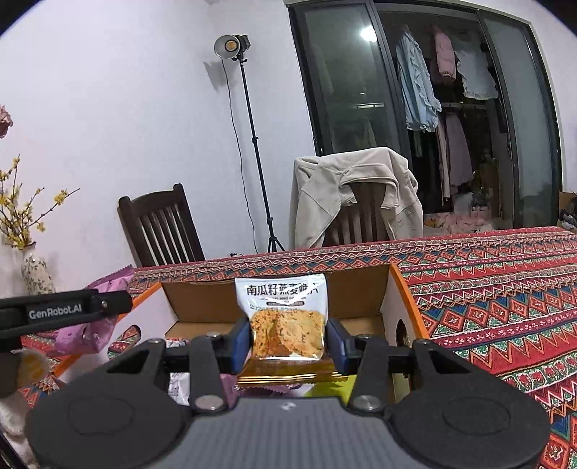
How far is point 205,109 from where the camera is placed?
1.354m

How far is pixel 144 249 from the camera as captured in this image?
83.8 centimetres

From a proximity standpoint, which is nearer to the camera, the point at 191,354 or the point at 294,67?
the point at 191,354

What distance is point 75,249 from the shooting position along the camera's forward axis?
1.969ft

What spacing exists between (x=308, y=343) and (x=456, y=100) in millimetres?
3362

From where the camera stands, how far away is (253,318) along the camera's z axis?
140 mm

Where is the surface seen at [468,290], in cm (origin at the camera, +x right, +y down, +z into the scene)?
(25.6, 4.3, 32.2)

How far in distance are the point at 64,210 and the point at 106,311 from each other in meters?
0.708

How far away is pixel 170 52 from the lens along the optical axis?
101.0 cm

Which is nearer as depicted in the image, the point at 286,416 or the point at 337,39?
the point at 286,416

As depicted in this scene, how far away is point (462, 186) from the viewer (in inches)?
114.89

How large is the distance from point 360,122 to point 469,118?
2.085 m

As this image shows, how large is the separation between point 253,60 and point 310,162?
1116 millimetres

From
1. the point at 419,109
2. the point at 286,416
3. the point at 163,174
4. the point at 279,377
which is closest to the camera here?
the point at 286,416

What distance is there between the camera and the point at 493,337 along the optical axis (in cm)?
22.3

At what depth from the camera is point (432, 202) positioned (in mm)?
2878

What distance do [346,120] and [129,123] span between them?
1482 mm

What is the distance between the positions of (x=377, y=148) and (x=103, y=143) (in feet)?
3.457

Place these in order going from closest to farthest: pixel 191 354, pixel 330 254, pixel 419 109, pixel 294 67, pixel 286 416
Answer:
pixel 286 416 → pixel 191 354 → pixel 330 254 → pixel 294 67 → pixel 419 109

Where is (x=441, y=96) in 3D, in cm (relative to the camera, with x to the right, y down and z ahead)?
(165.6, -179.3, 216.0)

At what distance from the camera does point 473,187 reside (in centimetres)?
291.6

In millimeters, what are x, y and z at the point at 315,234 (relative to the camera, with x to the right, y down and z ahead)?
(103, -108, 1097)

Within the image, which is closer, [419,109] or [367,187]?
[367,187]
